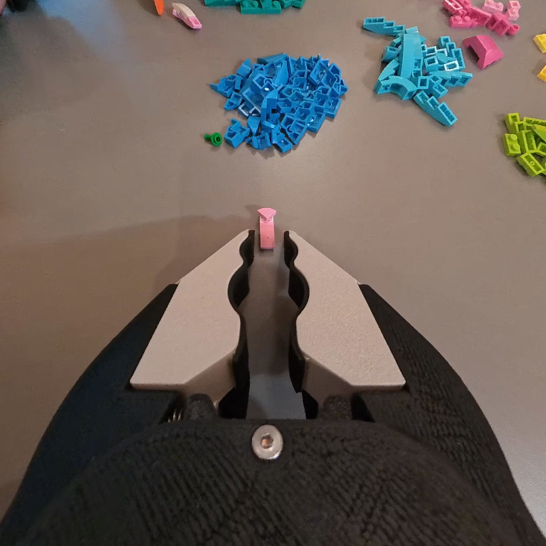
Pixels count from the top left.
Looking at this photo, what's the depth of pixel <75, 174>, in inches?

6.1 in

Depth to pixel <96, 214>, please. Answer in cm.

15.1 cm

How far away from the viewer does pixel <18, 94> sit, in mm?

165 mm

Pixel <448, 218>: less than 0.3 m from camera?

yes

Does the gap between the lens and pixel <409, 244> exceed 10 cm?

yes

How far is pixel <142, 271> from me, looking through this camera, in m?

0.145 m

